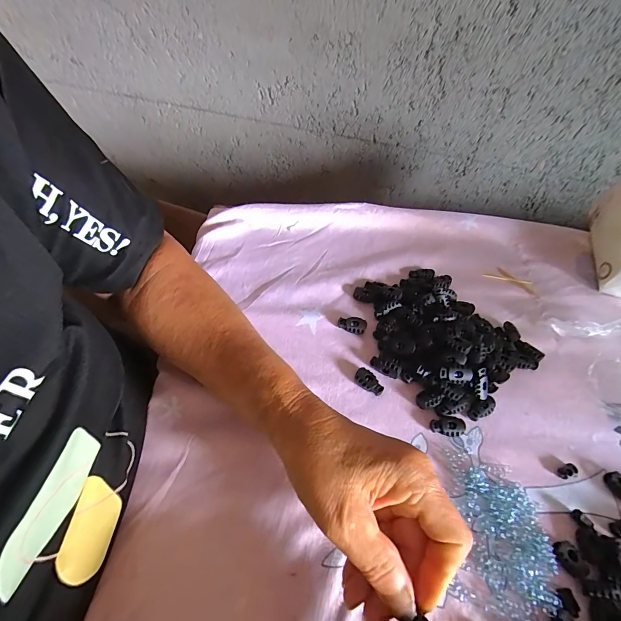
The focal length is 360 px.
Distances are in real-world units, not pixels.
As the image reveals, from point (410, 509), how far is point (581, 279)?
0.403m

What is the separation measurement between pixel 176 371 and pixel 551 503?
32.9cm

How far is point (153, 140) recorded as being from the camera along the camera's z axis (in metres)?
0.758

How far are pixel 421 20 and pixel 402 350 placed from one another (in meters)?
0.534

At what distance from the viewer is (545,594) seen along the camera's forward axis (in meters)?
0.244

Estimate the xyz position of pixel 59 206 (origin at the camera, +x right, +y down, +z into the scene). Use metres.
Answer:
(-0.153, -0.064, 0.220)

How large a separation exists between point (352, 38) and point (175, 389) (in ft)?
1.919

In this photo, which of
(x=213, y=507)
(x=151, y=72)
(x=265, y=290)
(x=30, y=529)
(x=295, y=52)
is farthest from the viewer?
(x=151, y=72)

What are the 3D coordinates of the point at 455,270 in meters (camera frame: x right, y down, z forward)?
(0.172, -0.048, 0.428)

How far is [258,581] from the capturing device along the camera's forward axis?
0.784ft

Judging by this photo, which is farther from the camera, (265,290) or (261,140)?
(261,140)

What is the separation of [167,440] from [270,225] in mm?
271

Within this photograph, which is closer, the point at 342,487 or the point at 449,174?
the point at 342,487

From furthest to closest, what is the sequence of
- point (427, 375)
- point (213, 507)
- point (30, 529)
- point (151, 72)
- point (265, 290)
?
point (151, 72) → point (265, 290) → point (427, 375) → point (213, 507) → point (30, 529)

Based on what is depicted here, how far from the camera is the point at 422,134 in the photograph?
0.677 metres

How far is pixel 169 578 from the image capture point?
0.235 metres

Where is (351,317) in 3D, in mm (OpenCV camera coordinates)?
(42, 7, 373)

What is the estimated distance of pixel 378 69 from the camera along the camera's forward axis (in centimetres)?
59.7

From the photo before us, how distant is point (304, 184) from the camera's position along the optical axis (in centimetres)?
77.9

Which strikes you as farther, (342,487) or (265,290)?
(265,290)

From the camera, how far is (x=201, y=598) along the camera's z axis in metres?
0.231

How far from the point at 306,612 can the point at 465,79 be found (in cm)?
73.2

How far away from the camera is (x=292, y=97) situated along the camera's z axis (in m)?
0.651
